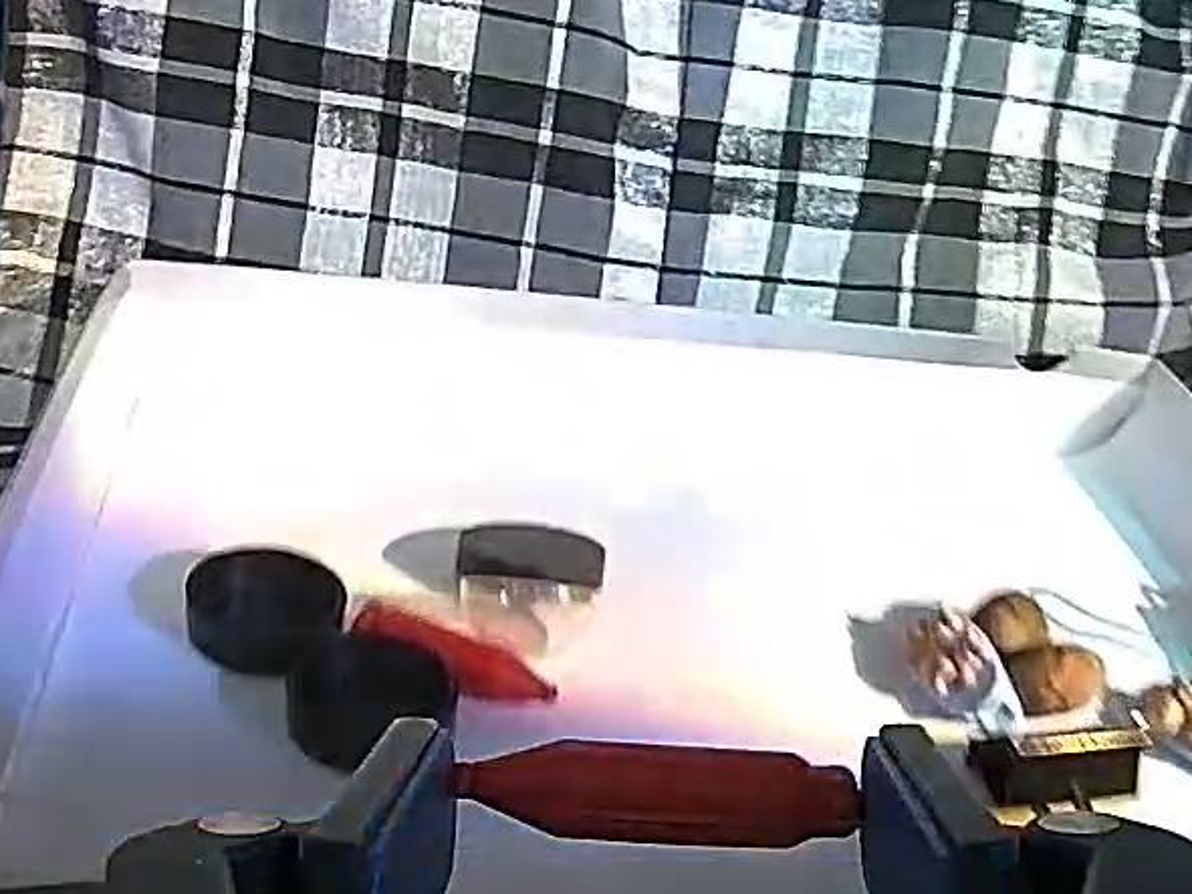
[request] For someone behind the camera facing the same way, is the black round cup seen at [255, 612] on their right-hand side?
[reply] No
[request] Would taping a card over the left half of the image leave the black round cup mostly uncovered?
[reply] No
